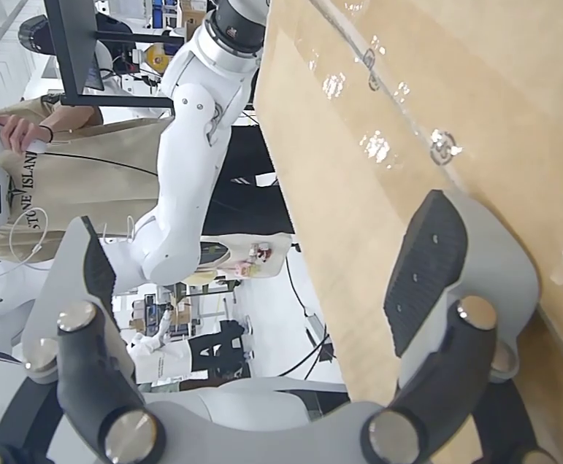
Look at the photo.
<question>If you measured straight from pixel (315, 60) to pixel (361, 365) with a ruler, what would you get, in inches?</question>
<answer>~6.4in</answer>
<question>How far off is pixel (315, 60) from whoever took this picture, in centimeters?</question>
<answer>~18.9cm</answer>
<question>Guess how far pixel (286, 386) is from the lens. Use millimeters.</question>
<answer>~661mm</answer>
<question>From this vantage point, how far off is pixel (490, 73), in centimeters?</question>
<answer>~8.9cm</answer>
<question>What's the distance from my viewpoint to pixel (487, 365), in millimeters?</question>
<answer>~72mm</answer>
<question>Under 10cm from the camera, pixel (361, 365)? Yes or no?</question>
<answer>No</answer>
